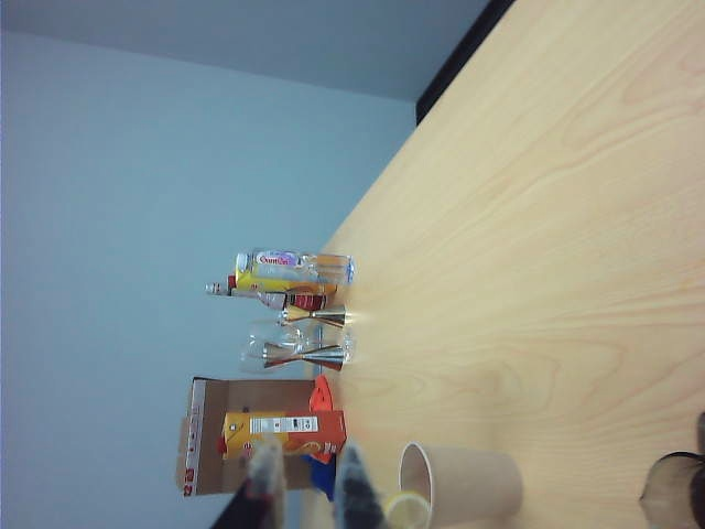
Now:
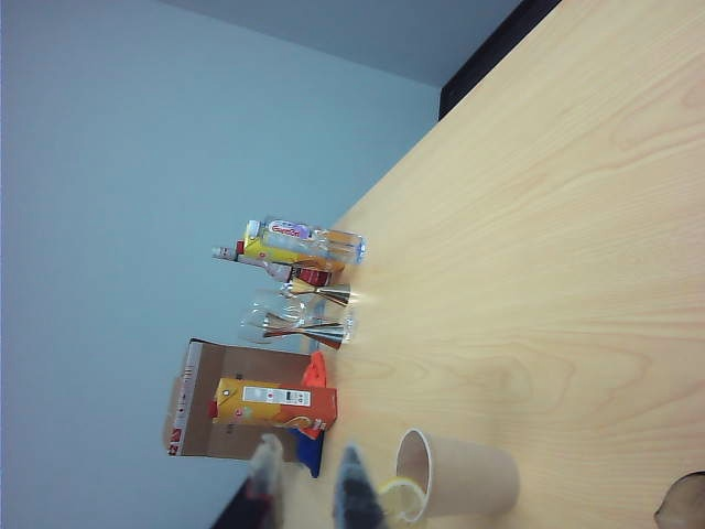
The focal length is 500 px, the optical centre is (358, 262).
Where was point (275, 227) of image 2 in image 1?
[263, 258]
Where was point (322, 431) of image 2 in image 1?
[333, 454]
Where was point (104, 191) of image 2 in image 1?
[94, 241]
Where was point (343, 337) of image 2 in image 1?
[343, 358]
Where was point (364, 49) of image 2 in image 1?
[334, 72]
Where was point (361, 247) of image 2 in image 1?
[350, 267]
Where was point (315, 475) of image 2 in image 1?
[331, 498]
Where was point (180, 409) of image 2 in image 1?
[190, 449]
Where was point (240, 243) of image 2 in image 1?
[232, 277]
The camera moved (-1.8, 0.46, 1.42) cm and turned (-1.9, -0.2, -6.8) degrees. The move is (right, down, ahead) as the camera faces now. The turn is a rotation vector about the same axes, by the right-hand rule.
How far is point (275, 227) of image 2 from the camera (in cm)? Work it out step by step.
In image 1: (263, 258)
Lens distortion: small
Without the rotation = (263, 258) rotated by (1.9, 0.2, 6.8) degrees = (267, 230)
Shift in x = 267 - 275 = -8 px, too small to triangulate
Estimated depth ≈ 99.5 cm
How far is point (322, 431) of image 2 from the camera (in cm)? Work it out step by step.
In image 1: (333, 454)
Lens distortion: small
Without the rotation = (333, 454) rotated by (1.9, 0.2, 6.8) degrees = (314, 431)
Shift in x = 314 - 322 = -8 px, too small to triangulate
Estimated depth ≈ 104.1 cm
